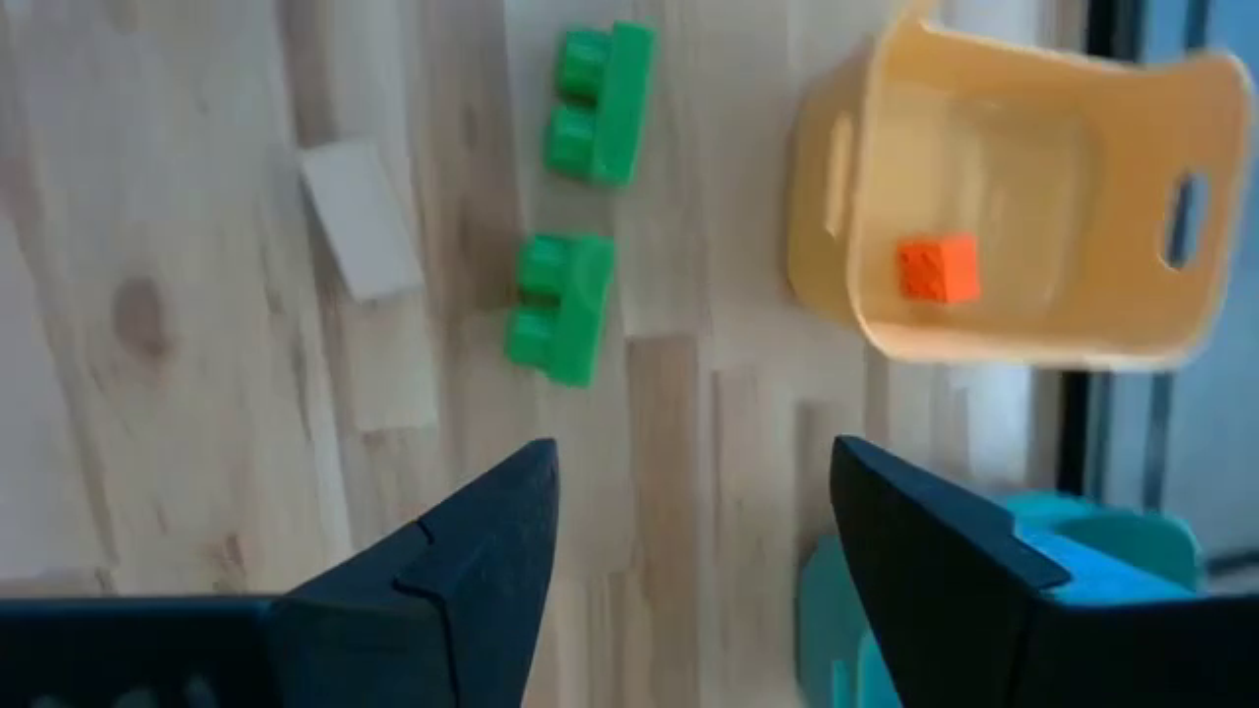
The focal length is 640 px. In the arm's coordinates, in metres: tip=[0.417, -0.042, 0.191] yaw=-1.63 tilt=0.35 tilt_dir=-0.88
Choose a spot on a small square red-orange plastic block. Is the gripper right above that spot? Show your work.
Small square red-orange plastic block: pixel (937, 262)
Going straight down, the gripper lands at: (561, 353)
Offset right in the image ≈ 0.192 m
Offset up in the image ≈ 0.040 m
Image right, in the arm's axes = (cos(yaw), sin(yaw)) = (cos(-1.63), sin(-1.63)) = (-0.059, -0.998)
Image up, in the arm's axes = (-sin(yaw), cos(yaw)) = (0.998, -0.059)
Move = offset right · image right + offset up · image up = 0.192 · (-0.059, -0.998) + 0.040 · (0.998, -0.059) = (0.029, -0.194) m
Goal = tip + move = (0.417, -0.042) + (0.029, -0.194) = (0.446, -0.236) m
Length of the move = √(0.029² + (-0.194)²) = 0.196 m
Lined up (within 0.02 m)? 0.196 ≥ 0.02, so no
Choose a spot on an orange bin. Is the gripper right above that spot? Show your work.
Orange bin: pixel (1033, 148)
Going straight down, the gripper lands at: (561, 353)
Offset right in the image ≈ 0.272 m
Offset up in the image ≈ 0.105 m
Image right, in the arm's axes = (cos(yaw), sin(yaw)) = (cos(-1.63), sin(-1.63)) = (-0.059, -0.998)
Image up, in the arm's axes = (-sin(yaw), cos(yaw)) = (0.998, -0.059)
Move = offset right · image right + offset up · image up = 0.272 · (-0.059, -0.998) + 0.105 · (0.998, -0.059) = (0.089, -0.278) m
Goal = tip + move = (0.417, -0.042) + (0.089, -0.278) = (0.506, -0.320) m
Length of the move = √(0.089² + (-0.278)²) = 0.292 m
Lined up (within 0.02 m)? 0.292 ≥ 0.02, so no
